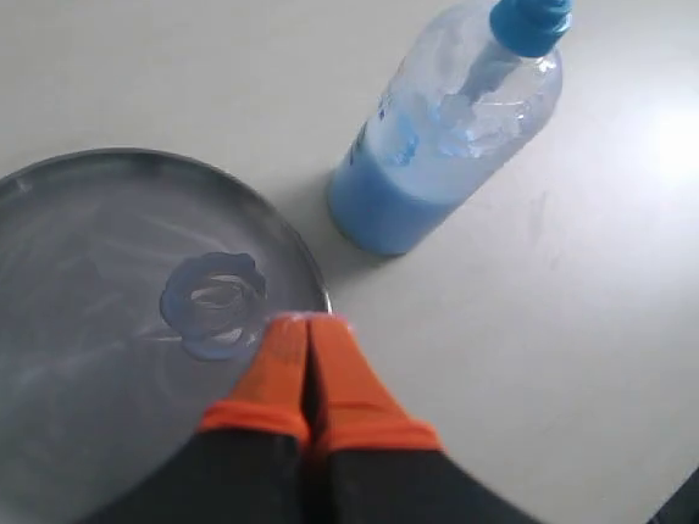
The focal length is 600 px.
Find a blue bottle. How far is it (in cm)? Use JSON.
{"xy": [472, 92], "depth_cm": 31.0}
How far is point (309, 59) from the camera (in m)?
0.525
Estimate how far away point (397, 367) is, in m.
0.416
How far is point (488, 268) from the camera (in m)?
0.473
